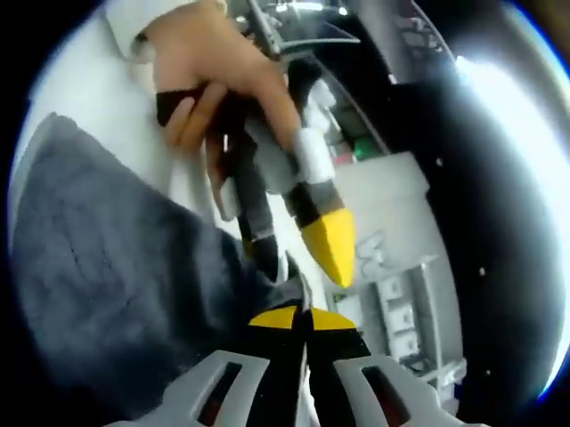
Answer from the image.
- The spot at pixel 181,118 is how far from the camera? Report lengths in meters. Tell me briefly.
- It's 0.10 meters away.
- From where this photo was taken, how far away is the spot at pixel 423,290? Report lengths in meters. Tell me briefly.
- The spot at pixel 423,290 sits about 1.72 meters away.
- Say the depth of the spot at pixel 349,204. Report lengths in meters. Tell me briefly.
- Its depth is about 2.52 meters.
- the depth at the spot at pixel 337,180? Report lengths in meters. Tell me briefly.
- Approximately 2.58 meters.
